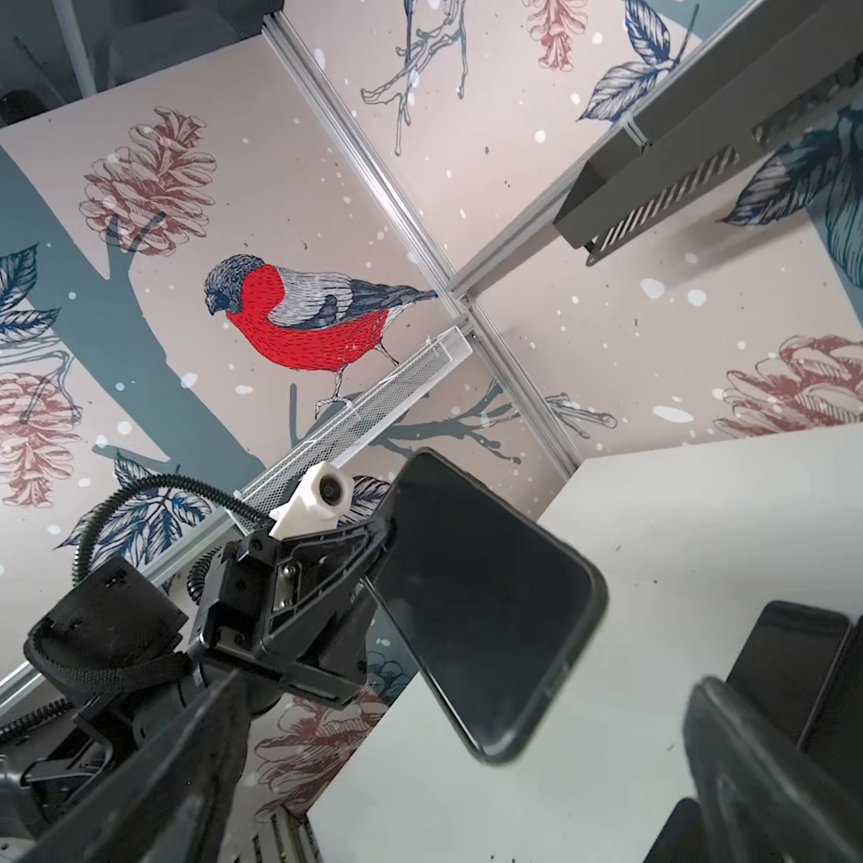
Distance the end effector must still advance to come level with the phone @ [490, 605]? A rough figure will do. Spell it out.
Seventy-eight millimetres
Determine the left-right offset of the phone @ [490, 605] from the fingertips. A rough figure will do. Spell it out.
Eleven millimetres to the right
